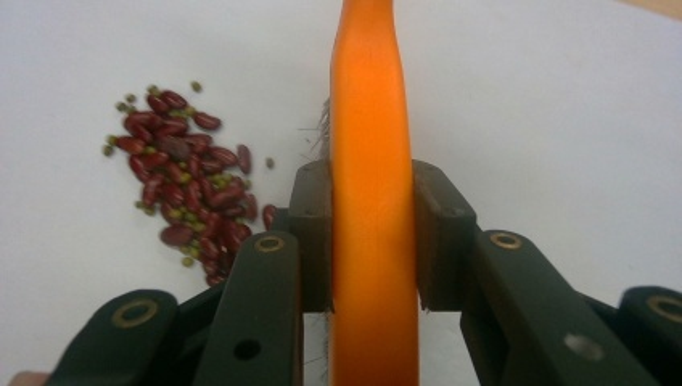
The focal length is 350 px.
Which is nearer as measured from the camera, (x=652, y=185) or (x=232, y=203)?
(x=232, y=203)

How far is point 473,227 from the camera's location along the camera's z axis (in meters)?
0.074

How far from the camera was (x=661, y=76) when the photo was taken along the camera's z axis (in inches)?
8.86

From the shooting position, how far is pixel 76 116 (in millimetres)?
175

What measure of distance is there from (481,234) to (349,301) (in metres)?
0.033

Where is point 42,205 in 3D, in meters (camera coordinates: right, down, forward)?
(-0.137, 0.006, 0.160)

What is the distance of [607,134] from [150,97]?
0.259 meters

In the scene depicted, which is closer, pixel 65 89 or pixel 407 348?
pixel 407 348

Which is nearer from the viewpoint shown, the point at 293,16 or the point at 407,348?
the point at 407,348

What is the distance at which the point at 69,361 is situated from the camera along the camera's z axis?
0.049m

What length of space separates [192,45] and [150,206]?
0.314 feet

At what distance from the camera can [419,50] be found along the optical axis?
21.2 centimetres

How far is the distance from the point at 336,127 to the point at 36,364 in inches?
6.22

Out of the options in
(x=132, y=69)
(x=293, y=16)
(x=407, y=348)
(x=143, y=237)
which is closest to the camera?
(x=407, y=348)

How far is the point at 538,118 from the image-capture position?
0.204 meters

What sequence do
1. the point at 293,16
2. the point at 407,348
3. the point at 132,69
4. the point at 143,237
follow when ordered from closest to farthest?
1. the point at 407,348
2. the point at 143,237
3. the point at 132,69
4. the point at 293,16

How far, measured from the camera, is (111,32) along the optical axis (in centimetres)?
19.3

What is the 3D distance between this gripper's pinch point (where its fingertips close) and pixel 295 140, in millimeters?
85

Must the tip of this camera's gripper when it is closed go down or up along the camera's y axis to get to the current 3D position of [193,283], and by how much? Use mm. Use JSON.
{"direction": "down", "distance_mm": 34}

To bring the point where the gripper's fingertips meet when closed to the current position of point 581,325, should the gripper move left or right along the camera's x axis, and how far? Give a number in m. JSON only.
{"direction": "right", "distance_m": 0.026}

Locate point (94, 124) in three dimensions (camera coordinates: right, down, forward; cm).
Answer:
(-12.4, -3.4, 17.5)

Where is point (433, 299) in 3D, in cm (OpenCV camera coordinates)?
(2.1, 2.5, 8.0)

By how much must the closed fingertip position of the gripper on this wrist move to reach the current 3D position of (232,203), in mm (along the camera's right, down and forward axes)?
(-59, -2, 51)

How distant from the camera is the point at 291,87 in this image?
19.4 cm

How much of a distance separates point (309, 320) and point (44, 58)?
194mm

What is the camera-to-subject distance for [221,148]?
0.571ft

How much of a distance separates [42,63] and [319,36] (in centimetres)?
14.9
